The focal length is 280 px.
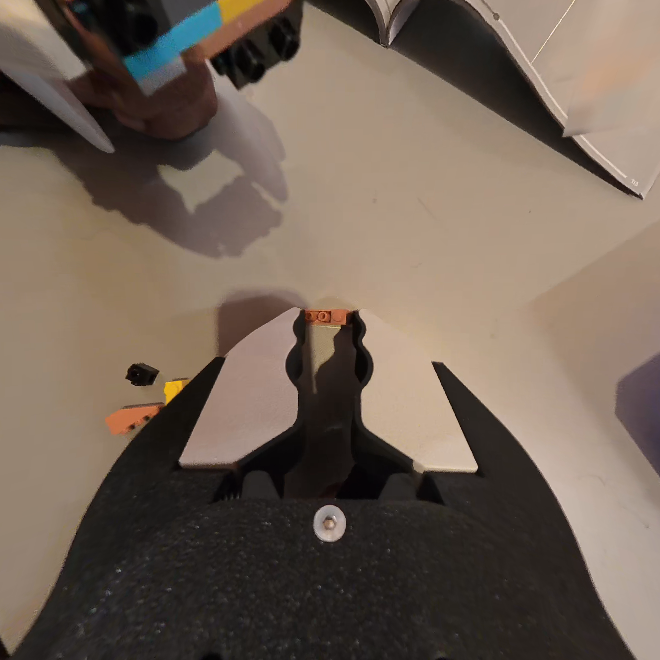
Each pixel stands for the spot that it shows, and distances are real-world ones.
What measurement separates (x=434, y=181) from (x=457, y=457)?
149 mm

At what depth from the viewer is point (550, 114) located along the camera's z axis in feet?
0.53

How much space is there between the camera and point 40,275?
148mm

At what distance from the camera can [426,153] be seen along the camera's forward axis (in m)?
0.16

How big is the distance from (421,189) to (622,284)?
0.400 ft

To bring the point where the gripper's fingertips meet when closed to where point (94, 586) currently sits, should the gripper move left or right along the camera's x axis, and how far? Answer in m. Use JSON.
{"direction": "left", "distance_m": 0.038}

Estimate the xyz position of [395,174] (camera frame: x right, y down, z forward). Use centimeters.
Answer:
(3.7, -8.8, 15.7)

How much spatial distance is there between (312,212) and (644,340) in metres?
0.19

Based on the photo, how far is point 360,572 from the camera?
44 mm

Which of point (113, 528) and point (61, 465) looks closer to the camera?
point (113, 528)

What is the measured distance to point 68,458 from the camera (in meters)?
0.14

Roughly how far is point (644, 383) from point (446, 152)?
0.537ft

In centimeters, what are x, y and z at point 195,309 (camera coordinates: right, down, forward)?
(-7.2, -1.1, 14.8)

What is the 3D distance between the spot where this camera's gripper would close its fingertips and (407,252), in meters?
0.06

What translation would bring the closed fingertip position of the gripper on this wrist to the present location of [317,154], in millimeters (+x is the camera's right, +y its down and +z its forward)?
(-7, -92, 13)

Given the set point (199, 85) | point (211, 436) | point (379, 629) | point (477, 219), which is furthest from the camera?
point (477, 219)

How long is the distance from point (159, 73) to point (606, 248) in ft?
0.69

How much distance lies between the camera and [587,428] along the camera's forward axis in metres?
0.14

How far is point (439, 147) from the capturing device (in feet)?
0.52

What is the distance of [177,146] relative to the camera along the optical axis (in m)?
0.16

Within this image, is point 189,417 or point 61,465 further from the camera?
point 61,465

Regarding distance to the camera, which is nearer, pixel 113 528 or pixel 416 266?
pixel 113 528

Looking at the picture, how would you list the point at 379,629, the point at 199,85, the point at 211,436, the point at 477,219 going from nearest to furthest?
the point at 379,629 → the point at 211,436 → the point at 199,85 → the point at 477,219

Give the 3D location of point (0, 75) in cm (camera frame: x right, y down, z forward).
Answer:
(-16.3, -12.6, 13.7)

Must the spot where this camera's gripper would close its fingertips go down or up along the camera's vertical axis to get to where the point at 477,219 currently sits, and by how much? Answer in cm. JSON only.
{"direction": "up", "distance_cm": 5.4}

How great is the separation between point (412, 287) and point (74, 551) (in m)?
0.15

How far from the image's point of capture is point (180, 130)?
0.14m
